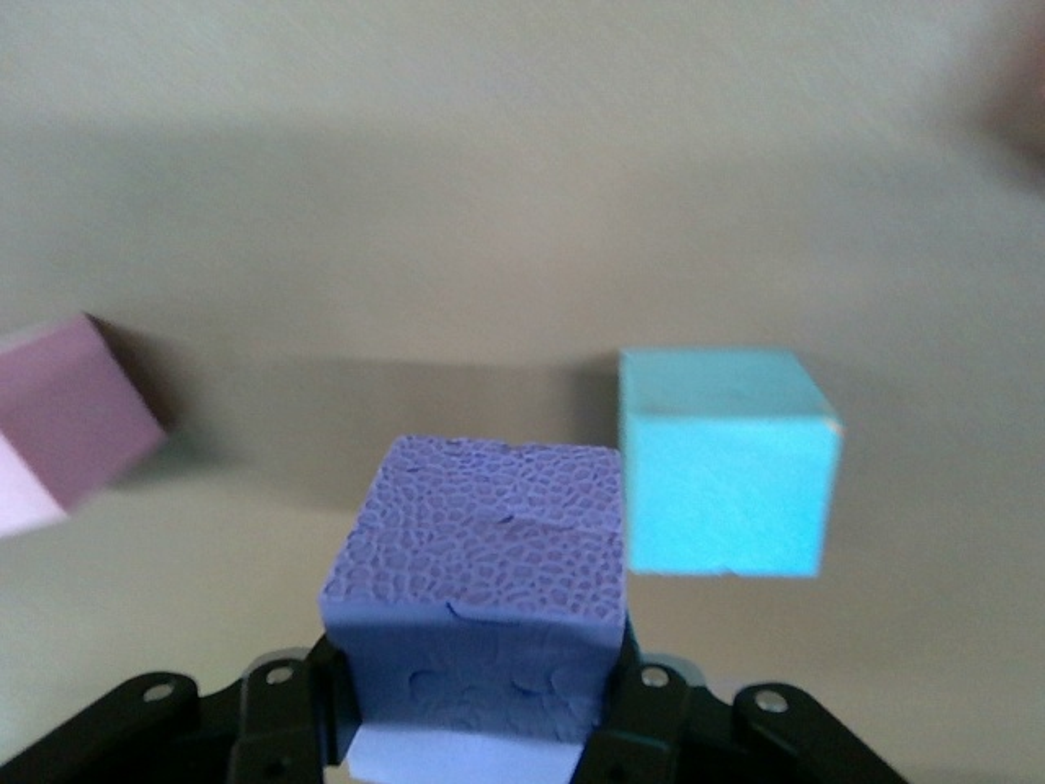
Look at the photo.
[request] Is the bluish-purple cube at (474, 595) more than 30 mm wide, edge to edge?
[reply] yes
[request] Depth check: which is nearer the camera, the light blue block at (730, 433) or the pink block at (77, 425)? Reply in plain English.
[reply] The light blue block at (730, 433) and the pink block at (77, 425) differ in depth, and the closer of them is the light blue block.
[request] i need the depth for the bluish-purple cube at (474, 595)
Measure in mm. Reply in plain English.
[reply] The bluish-purple cube at (474, 595) is at a depth of 117 mm.
